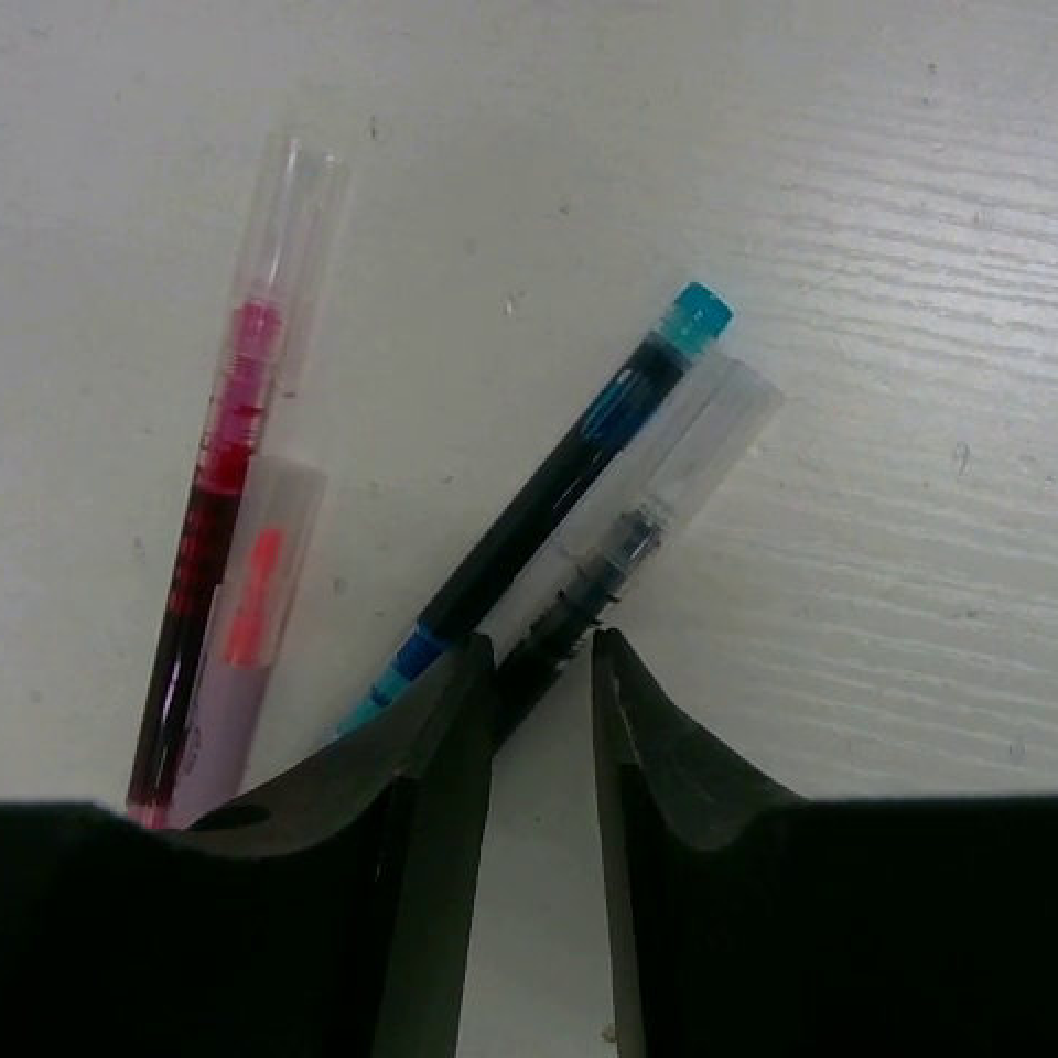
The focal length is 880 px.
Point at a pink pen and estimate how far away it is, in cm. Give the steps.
Location: (283, 490)
Edges: (207, 636), (275, 654)
Span in pixels = √((275 − 207)² + (654 − 636)²) = 70 px
Actual span ≈ 1.3 cm
Distance from the camera = focal length × actual span / span in pixels = 880 × 1.3 / 70 = 16.3 cm
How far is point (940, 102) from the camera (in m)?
0.14
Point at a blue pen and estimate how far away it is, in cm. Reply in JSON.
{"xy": [697, 314], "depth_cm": 14.6}
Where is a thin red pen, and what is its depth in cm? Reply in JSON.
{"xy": [300, 177], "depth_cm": 15.9}
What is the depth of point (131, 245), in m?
0.17
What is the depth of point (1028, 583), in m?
0.14
